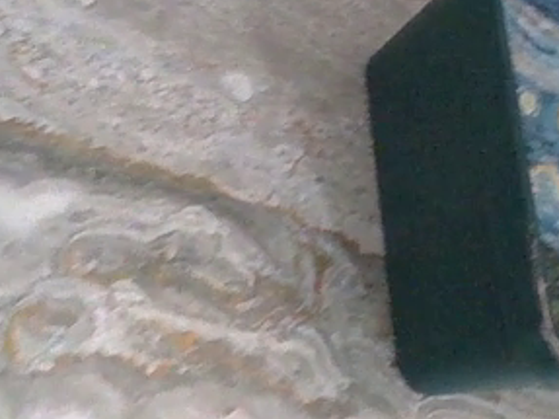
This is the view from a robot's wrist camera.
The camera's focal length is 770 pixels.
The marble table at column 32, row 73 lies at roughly 8.9 inches from the camera.
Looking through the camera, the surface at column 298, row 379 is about 9.0 inches away.
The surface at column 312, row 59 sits 10.5 inches from the camera.
